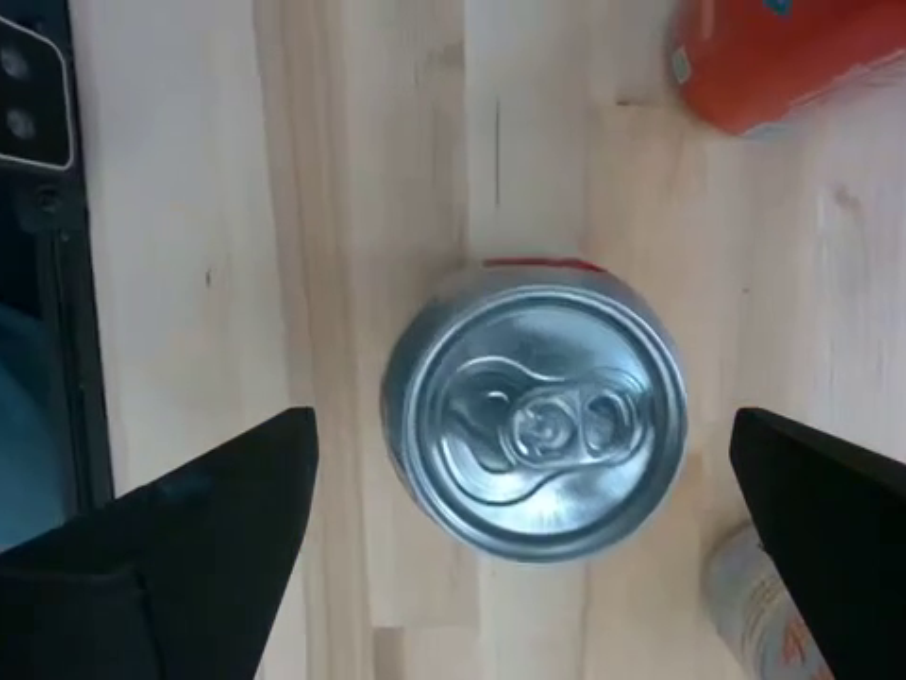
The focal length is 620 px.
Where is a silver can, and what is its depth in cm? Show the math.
Position in the image: (535, 399)
Edges: (384, 411), (686, 411)
Size in the image = 686 - 384 = 302 px
Real size: about 5.8 cm
Depth = focal length * real size / size in the image = 620 * 5.8 / 302 = 11.9 cm
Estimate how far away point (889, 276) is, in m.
0.238
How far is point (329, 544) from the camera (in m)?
0.244
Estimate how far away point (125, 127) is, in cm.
22.4
